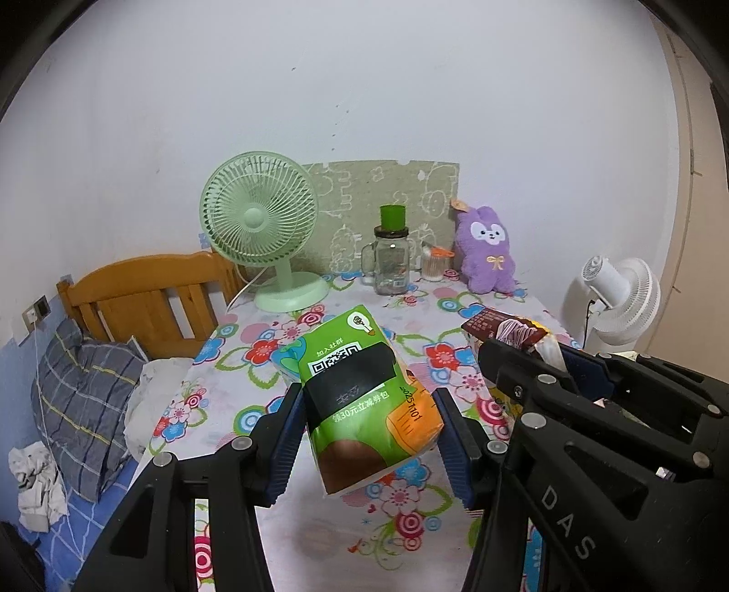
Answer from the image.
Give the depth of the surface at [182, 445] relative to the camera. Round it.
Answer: 11 in.
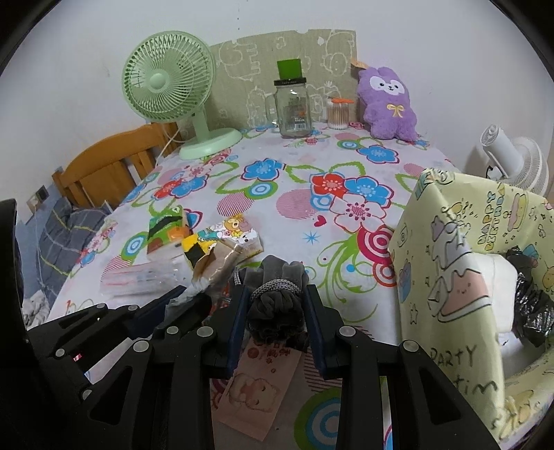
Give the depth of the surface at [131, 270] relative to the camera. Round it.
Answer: 8 in.
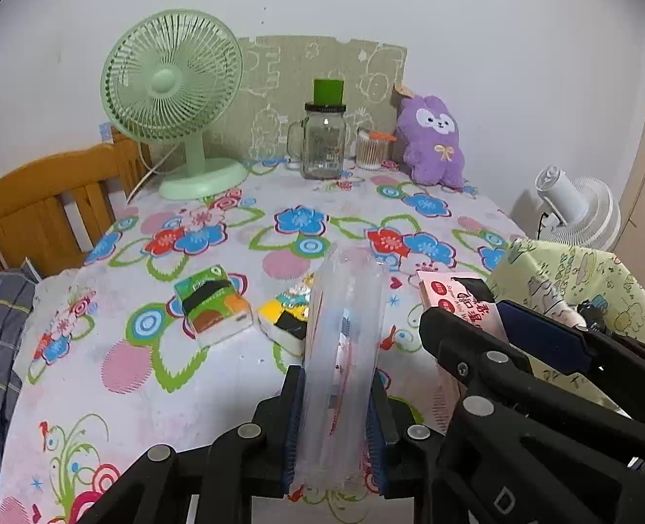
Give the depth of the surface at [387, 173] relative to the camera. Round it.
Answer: 23 in.
